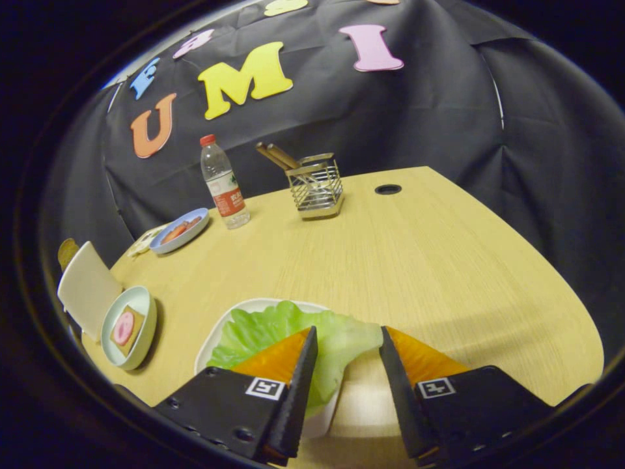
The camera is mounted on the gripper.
1. Tell me how far into the scene pixel (319, 131) sits, measured from the camera. Use cm.
60.5 cm
2. Which object has the greater depth, pixel (387, 358) or pixel (388, 329)?
pixel (388, 329)
3. Can you tell if pixel (434, 250) is closer to the camera than pixel (482, 331)? Yes or no?
no
4. What's the 3D distance pixel (388, 329) to pixel (375, 376)? Use cm.
4.4 cm
5. Estimate the camera's range to pixel (375, 376). Use cm.
11.2 cm
